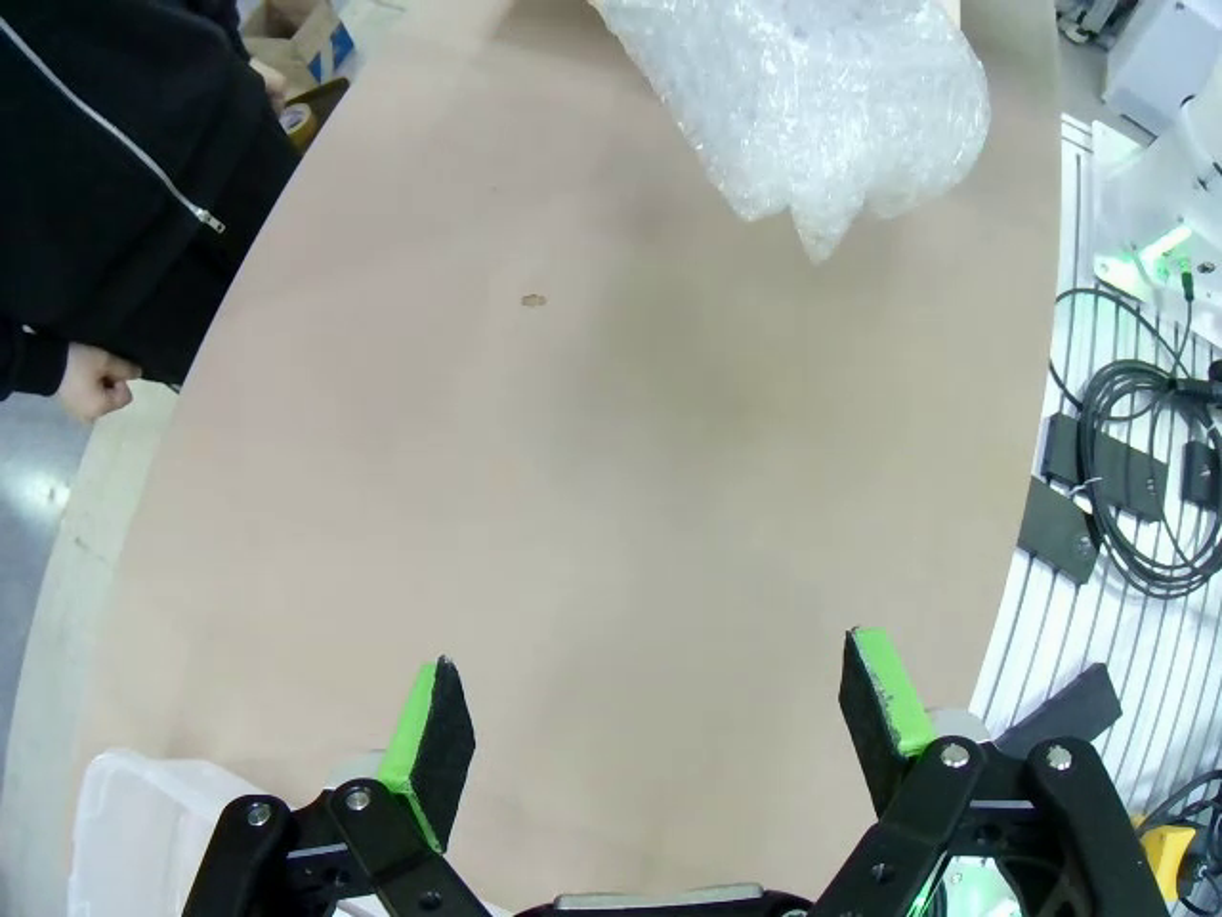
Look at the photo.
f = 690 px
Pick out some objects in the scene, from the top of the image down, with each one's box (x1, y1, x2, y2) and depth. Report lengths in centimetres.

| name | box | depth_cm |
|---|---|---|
| clear bubble wrap | [596, 0, 989, 262] | 14.0 |
| cardboard box | [241, 0, 353, 96] | 157.8 |
| yellow tape roll | [279, 103, 319, 153] | 158.5 |
| white plastic bin | [67, 751, 386, 917] | 34.2 |

